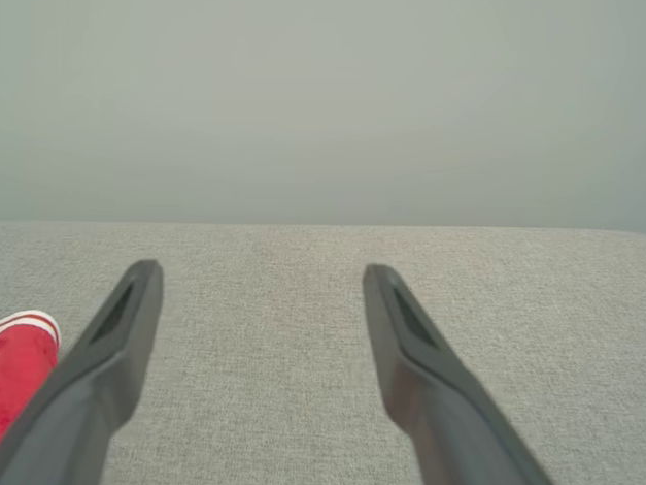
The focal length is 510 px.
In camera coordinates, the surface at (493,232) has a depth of 48 cm.
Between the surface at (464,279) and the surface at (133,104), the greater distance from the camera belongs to the surface at (133,104).
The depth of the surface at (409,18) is 55 cm.
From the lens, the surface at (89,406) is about 7 cm away.
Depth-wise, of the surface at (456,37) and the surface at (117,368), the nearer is the surface at (117,368).
